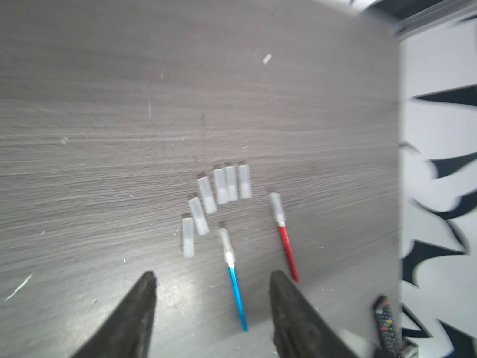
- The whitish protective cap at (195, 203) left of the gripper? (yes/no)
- yes
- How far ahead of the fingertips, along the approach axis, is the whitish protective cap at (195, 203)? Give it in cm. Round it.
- 13 centimeters
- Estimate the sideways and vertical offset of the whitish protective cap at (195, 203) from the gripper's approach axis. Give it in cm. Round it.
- 2 centimeters left and 5 centimeters down
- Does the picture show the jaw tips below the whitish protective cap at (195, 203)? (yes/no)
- yes
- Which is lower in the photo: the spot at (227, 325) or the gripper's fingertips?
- the spot at (227, 325)
